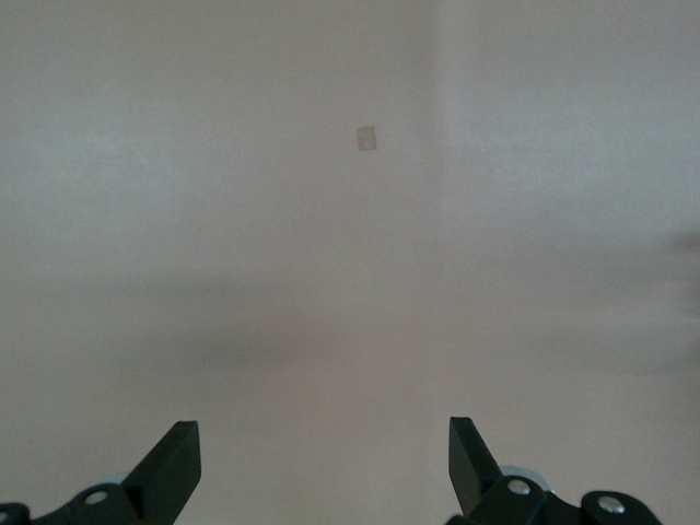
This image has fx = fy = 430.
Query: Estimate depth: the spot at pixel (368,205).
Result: about 54.8 cm
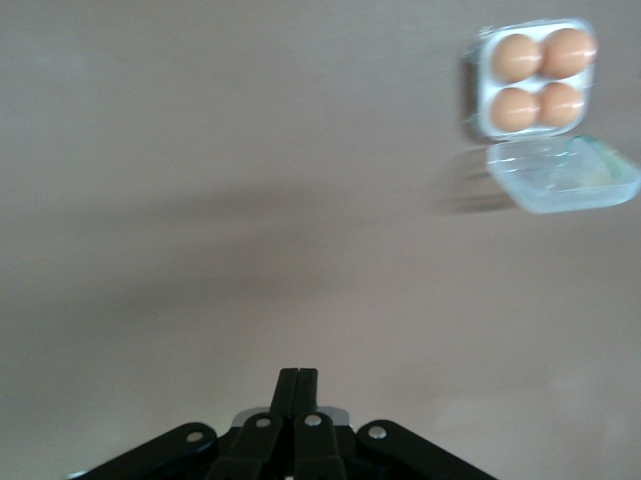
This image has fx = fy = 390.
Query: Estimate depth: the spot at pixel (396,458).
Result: about 9.8 cm
